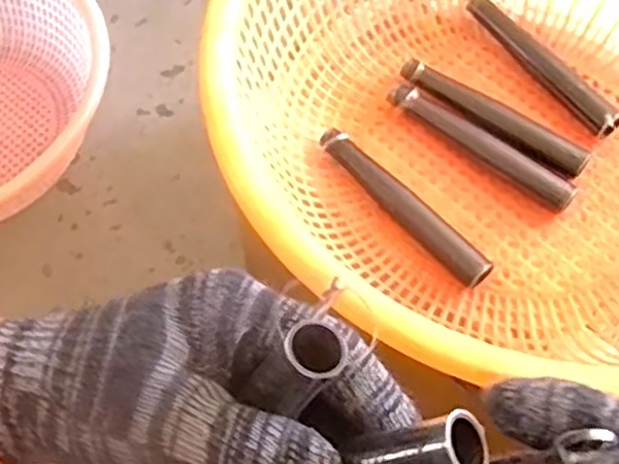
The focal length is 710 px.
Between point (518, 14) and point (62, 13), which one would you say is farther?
point (62, 13)

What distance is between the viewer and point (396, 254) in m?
0.485

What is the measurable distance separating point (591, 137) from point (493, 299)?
0.147 m

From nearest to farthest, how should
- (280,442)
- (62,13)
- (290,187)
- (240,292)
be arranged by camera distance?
(280,442)
(240,292)
(290,187)
(62,13)

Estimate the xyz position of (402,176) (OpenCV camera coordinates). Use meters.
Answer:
(0.067, -0.040, 0.511)

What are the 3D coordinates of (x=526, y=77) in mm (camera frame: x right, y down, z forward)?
(166, -118, 550)

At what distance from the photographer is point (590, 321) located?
461mm

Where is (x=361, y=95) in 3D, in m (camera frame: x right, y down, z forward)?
(0.040, -0.105, 0.543)

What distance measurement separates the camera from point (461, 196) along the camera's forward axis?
1.644ft

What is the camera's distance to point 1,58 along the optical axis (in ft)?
3.037

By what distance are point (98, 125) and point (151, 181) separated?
0.120 meters

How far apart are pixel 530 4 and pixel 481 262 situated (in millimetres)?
247

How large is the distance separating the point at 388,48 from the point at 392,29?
0.057ft

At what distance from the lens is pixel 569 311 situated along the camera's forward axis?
18.17 inches

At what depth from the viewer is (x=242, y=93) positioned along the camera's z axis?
43.3cm

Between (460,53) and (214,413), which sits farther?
(460,53)

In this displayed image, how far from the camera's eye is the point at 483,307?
0.463m

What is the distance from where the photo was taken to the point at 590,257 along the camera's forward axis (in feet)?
1.589

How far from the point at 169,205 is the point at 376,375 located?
0.645m

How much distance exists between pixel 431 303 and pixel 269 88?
18.0cm

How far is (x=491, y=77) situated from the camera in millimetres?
552

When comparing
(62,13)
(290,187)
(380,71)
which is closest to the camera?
(290,187)
